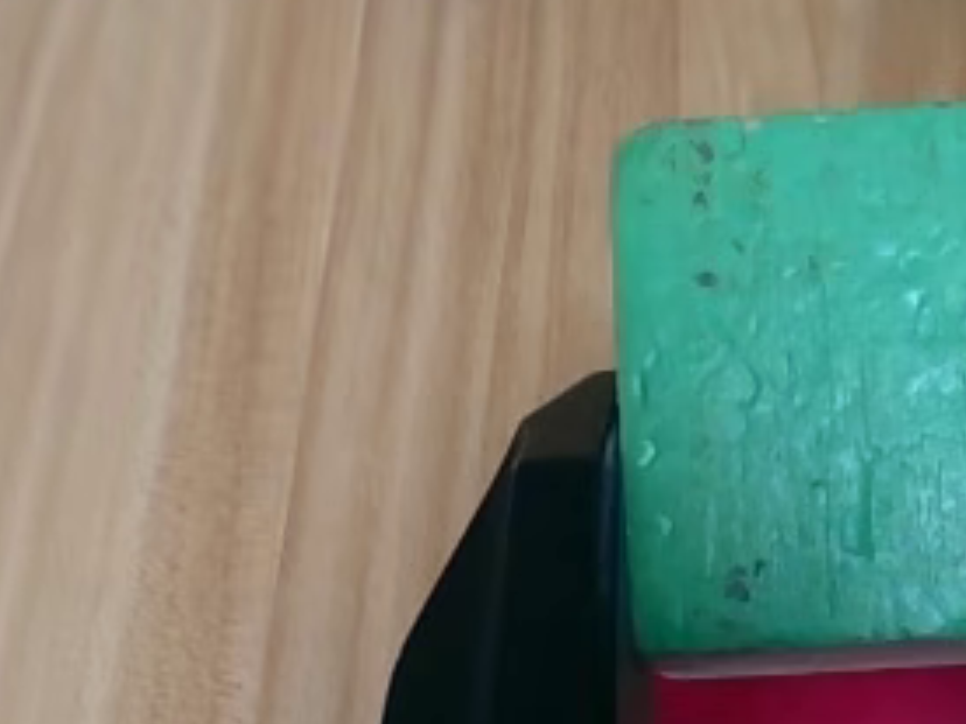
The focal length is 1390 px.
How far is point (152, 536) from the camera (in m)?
0.206
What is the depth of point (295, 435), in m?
0.211
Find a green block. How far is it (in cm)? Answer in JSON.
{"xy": [904, 428], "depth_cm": 9.8}
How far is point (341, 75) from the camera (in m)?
0.243
